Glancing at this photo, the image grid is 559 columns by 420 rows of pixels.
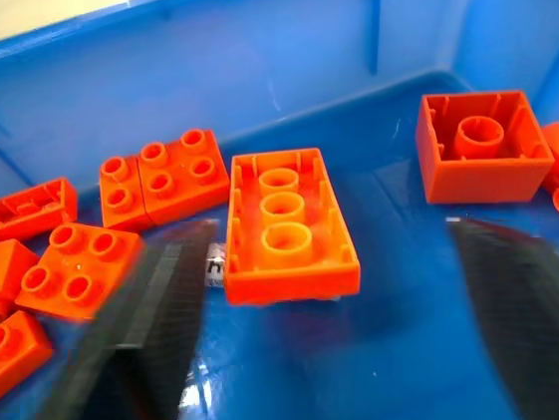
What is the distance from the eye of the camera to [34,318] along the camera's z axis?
123 mm

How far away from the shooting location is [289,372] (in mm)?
110

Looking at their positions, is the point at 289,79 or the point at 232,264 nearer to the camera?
the point at 232,264

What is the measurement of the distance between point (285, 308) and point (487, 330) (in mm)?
57

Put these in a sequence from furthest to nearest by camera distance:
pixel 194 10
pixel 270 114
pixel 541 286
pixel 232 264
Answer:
pixel 270 114 > pixel 194 10 > pixel 232 264 > pixel 541 286

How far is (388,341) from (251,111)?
10.4 cm

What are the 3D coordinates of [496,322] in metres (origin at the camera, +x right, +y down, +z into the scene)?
(0.043, 0.023, 0.079)

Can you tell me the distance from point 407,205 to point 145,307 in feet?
0.335

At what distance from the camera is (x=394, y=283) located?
0.122 meters

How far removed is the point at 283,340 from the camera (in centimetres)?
11.6

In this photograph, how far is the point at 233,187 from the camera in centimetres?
12.5

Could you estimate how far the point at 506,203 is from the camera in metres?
0.134

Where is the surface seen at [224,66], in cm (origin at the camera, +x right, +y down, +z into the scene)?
(-2.1, -5.4, 14.7)

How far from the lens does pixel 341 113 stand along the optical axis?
17.2 cm

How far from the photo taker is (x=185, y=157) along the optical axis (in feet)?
0.490

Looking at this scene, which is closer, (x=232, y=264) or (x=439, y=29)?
(x=232, y=264)

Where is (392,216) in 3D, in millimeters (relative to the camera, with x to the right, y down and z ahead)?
(39, 2, 138)

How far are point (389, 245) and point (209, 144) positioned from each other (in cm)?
7.6

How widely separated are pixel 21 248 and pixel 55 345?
35 mm

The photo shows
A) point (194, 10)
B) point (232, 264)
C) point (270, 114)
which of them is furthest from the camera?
point (270, 114)

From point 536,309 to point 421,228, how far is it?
0.066m

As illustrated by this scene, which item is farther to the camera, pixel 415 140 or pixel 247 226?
pixel 415 140

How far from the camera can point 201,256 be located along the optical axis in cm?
9.5
